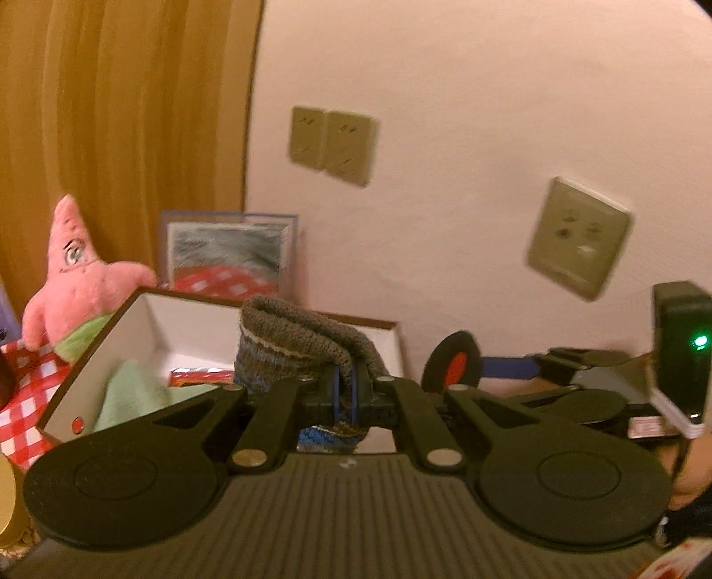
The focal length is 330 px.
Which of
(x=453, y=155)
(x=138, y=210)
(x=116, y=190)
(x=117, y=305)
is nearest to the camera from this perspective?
(x=453, y=155)

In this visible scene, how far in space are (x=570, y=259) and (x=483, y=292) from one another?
4.17 inches

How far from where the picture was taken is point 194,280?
18.92 inches

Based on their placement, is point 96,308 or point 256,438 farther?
point 96,308

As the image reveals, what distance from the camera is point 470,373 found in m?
0.248

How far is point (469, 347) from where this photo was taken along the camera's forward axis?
25.0 cm

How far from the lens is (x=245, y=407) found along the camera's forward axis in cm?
8.5

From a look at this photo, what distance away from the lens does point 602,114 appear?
0.197 metres

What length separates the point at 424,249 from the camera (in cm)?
38.1

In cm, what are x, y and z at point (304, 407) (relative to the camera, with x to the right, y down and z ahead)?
(-1.2, 3.6, 9.0)

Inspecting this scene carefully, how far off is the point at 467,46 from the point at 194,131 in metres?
0.449

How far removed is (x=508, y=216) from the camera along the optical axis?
0.973 ft

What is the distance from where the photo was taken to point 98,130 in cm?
36.1

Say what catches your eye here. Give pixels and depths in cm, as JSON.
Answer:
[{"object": "single socket plate", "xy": [579, 238], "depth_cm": 24.7}, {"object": "double outlet plate", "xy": [332, 147], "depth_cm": 42.8}, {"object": "cream textured wall", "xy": [467, 112], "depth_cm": 29.1}, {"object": "ochre curtain", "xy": [111, 112], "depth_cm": 36.2}]

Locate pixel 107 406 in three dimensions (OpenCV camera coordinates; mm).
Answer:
(-264, 136, 276)

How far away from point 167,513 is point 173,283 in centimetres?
50.1

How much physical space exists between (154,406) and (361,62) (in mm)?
484

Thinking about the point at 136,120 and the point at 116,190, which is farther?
the point at 116,190
